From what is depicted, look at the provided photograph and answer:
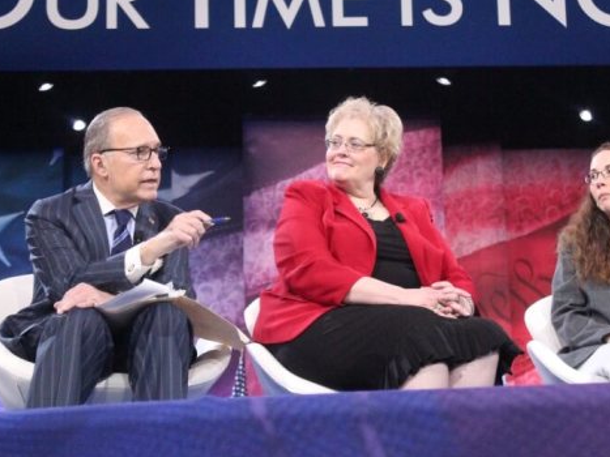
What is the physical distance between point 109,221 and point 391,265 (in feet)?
2.73

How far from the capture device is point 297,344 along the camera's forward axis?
594cm

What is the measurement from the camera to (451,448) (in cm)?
149

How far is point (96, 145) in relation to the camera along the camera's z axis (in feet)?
20.7

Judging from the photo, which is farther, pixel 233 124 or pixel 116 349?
pixel 233 124

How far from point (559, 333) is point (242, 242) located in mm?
4044

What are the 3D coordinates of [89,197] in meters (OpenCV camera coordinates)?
(-0.61, -0.09, 6.21)

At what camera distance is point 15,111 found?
33.3ft

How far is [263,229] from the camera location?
1033cm

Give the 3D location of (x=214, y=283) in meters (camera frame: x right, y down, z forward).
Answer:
(-0.43, 0.27, 10.46)

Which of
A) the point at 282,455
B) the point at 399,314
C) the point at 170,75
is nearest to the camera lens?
the point at 282,455

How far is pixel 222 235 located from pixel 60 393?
206 inches

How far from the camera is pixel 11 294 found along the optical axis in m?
6.51

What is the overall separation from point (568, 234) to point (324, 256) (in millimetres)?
1054

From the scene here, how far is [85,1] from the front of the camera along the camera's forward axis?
964cm

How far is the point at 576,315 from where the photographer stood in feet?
21.4

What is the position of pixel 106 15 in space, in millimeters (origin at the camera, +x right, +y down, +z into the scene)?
(-875, -941, 9607)

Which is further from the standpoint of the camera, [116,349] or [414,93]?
[414,93]

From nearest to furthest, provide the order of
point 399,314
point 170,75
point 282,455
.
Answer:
point 282,455 → point 399,314 → point 170,75

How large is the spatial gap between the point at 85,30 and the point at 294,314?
12.6ft

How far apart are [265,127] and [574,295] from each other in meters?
4.03

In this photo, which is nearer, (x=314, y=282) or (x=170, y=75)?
(x=314, y=282)

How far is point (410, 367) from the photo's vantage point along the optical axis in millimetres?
5583
